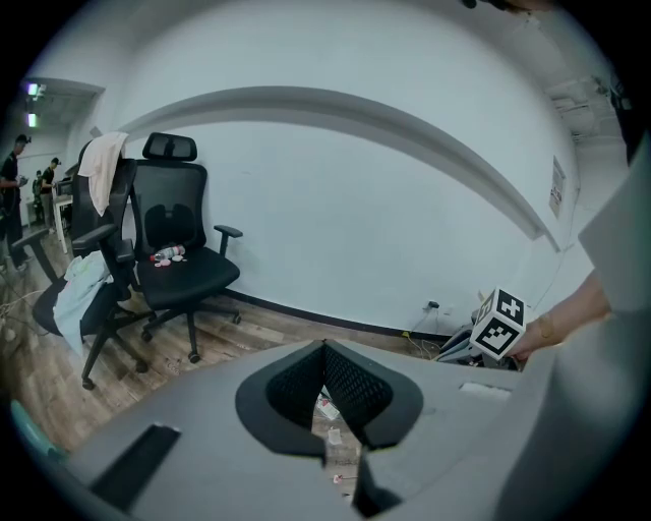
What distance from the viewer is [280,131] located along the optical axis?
0.73 meters

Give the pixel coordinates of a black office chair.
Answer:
[173,253]

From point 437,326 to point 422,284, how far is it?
565 millimetres

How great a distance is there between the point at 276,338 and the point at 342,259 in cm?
70.6

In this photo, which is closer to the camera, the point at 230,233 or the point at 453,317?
the point at 230,233

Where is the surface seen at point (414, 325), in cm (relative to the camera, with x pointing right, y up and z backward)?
(80.4, -55.6, -119.7)

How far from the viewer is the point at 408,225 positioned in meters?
0.89

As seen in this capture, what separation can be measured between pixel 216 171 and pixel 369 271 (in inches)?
50.07

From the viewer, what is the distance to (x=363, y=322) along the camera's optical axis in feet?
3.96

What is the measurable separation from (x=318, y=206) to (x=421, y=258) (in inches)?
30.82

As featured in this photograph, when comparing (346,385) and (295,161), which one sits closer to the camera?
(346,385)

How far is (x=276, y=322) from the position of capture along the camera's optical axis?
1.11m

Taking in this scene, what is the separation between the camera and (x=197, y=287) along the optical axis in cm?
60.9

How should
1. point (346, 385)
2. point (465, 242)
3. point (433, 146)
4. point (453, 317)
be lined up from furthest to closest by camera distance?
1. point (453, 317)
2. point (465, 242)
3. point (433, 146)
4. point (346, 385)

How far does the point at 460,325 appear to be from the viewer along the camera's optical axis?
118.5cm

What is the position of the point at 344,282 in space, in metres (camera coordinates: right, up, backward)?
(0.143, -0.140, -1.074)

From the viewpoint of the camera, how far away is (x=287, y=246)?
1003 millimetres

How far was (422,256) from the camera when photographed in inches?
37.85
